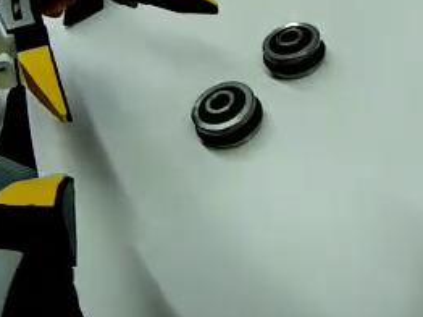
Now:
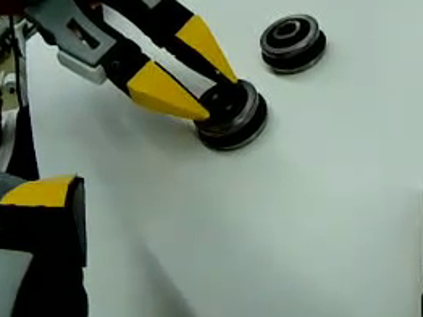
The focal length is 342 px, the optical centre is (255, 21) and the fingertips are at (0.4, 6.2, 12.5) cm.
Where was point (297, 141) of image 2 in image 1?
[296, 144]
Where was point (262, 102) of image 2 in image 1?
[259, 105]
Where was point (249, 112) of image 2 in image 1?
[246, 114]
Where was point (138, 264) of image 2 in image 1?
[125, 263]
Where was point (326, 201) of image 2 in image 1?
[321, 203]
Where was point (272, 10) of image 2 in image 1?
[273, 14]
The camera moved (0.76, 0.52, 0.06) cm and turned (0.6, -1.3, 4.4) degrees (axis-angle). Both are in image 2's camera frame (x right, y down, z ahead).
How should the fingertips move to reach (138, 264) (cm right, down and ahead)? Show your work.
In image 1: (125, 263)
Lens distortion: too large to triangulate
Depth by eye ≈ 13.6 cm
Right of the camera ≈ -6.0 cm
Down from the camera ≈ 12.5 cm
From the fingertips = (right, down, depth) - fingertips = (-6.0, 12.5, 13.6) - (0.4, 6.2, 12.5) = (-6.4, 6.3, 1.1) cm
Between the fingers? no
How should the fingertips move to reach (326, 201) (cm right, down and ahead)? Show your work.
In image 1: (321, 203)
Lens distortion: too large to triangulate
Depth by eye ≈ 13.7 cm
Right of the camera ≈ 3.2 cm
Down from the camera ≈ 8.1 cm
From the fingertips = (right, down, depth) - fingertips = (3.2, 8.1, 13.7) - (0.4, 6.2, 12.5) = (2.8, 1.9, 1.2) cm
Between the fingers? no
